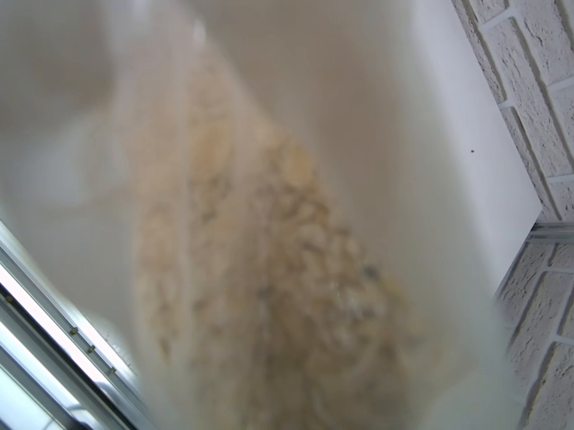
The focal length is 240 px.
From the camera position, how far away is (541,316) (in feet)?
1.428

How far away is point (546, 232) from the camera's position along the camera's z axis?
537 mm

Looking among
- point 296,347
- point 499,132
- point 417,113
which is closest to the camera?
point 296,347

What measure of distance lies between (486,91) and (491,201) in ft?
0.674

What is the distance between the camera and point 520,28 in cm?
41.9

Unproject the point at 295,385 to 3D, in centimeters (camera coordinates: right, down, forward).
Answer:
(0.2, 4.5, 6.8)

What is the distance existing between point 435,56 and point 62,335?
0.622 m

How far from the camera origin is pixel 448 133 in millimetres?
436

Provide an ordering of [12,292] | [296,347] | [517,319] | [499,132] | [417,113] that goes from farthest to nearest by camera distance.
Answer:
[499,132], [517,319], [417,113], [12,292], [296,347]

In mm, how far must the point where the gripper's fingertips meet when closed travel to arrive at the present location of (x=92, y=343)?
206

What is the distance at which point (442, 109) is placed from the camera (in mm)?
433

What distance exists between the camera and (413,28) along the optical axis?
1.364 ft

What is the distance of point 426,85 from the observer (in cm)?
41.9

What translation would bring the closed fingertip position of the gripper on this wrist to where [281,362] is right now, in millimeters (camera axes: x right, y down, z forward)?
(1, 31, 47)

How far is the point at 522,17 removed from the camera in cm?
41.0

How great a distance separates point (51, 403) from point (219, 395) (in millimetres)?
161

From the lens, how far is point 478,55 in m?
0.473

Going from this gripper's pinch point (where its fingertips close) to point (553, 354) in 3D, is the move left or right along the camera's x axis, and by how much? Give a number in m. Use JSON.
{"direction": "right", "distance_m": 0.405}

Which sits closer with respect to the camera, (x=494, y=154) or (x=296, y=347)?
(x=296, y=347)

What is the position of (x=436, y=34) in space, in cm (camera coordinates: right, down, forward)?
(26.5, -30.0, 44.2)

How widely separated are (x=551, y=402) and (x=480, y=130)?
408 mm

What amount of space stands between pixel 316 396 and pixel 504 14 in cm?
60.5

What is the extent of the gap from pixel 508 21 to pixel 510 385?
548 mm

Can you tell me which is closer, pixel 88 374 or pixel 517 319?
pixel 88 374

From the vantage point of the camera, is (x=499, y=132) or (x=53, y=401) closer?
(x=53, y=401)

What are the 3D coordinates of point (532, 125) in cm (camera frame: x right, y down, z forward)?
(46.6, -15.8, 48.5)

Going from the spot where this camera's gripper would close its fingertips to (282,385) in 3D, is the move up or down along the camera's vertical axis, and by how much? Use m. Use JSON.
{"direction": "down", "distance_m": 0.041}
